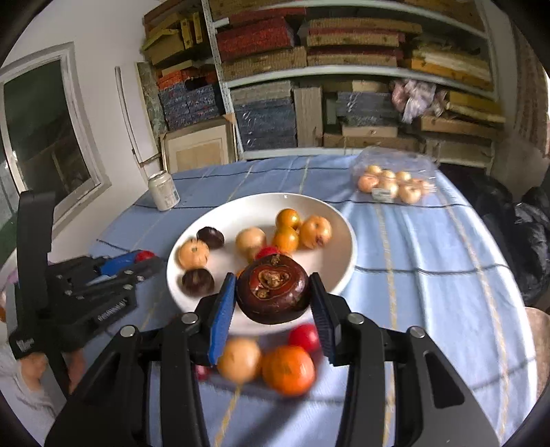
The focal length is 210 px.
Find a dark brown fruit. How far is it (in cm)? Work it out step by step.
Location: (272, 294)
Edge pixels: (237, 292), (306, 286)
Size in the image = √((306 - 237)² + (292 - 286)²) = 69 px
Actual size ≈ 3.9 cm
Distance from the camera = focal length × actual size / size in the image = 210 × 3.9 / 69 = 11.9 cm
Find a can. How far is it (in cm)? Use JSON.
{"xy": [161, 185], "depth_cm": 44.8}
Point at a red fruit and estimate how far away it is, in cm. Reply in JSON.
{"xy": [304, 336], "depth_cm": 17.9}
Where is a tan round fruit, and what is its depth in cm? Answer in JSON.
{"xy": [239, 363], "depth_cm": 15.9}
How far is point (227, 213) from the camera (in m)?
0.37
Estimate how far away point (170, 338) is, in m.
0.06
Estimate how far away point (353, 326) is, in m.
0.07
